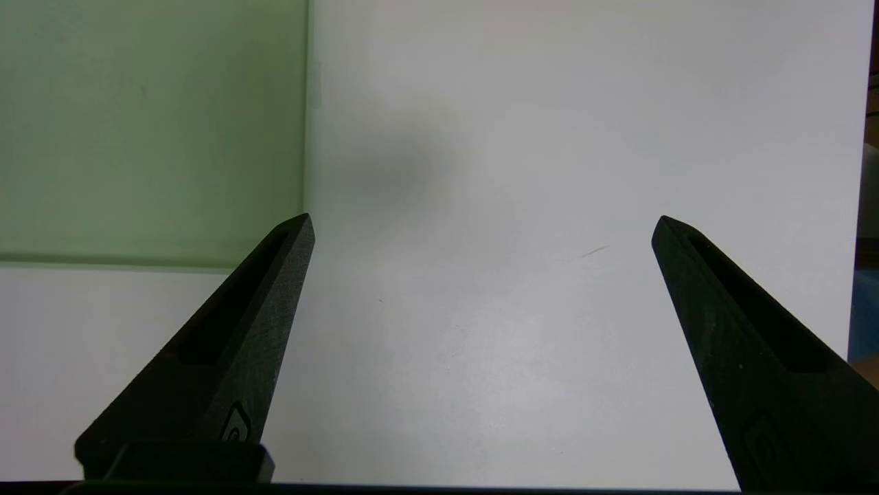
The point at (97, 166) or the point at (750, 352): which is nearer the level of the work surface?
the point at (97, 166)

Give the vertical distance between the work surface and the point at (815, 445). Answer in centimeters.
24.9 cm

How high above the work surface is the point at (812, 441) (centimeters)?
24.8 cm

